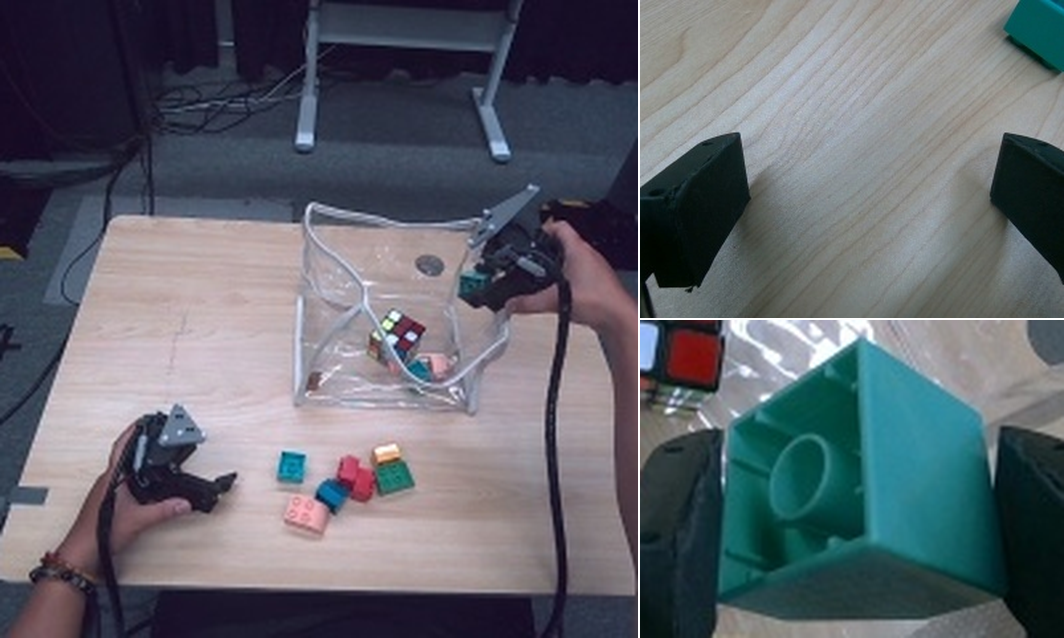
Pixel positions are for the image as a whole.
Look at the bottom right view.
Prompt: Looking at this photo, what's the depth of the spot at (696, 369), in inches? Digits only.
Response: 7.8

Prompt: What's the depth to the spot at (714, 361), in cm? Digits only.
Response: 20.0

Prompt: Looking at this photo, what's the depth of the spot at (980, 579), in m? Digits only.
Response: 0.092

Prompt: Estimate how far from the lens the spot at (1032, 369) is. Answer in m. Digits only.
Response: 0.309

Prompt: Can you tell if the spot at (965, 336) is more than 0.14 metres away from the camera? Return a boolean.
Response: true

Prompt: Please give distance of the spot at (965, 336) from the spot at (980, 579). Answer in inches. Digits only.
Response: 8.8

